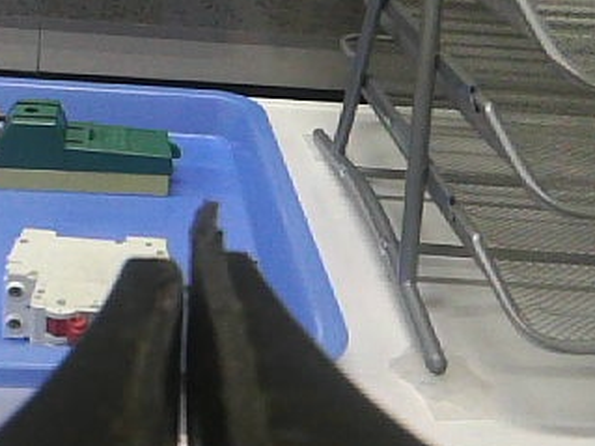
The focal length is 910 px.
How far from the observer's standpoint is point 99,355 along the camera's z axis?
92mm

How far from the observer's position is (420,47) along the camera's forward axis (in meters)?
0.471

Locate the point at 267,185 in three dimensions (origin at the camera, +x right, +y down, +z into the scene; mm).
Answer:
(-18, -22, 559)

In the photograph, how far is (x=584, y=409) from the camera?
46.5cm

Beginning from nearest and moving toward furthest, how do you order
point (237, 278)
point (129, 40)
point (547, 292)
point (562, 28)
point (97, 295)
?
point (237, 278)
point (97, 295)
point (562, 28)
point (547, 292)
point (129, 40)

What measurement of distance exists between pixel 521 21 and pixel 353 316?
0.183 m

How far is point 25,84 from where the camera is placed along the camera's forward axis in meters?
0.637

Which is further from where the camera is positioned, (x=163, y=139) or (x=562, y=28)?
(x=163, y=139)

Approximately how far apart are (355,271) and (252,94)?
273mm

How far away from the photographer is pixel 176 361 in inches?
4.08

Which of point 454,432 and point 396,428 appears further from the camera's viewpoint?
point 454,432

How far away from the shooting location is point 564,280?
548 millimetres

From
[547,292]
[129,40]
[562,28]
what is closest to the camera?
[562,28]

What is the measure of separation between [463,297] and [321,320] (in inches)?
4.99

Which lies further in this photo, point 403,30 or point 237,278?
point 403,30

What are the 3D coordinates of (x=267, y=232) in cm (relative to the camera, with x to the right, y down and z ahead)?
(-1.7, 0.5, 53.0)

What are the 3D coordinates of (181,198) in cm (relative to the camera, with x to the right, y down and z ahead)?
(-7.3, -1.5, 57.8)

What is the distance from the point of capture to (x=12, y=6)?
0.685 metres

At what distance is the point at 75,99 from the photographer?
2.104 ft

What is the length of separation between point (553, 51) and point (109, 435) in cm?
34.6

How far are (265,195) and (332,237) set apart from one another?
50 millimetres

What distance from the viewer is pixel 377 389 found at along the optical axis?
0.454m

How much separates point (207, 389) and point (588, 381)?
0.418 m
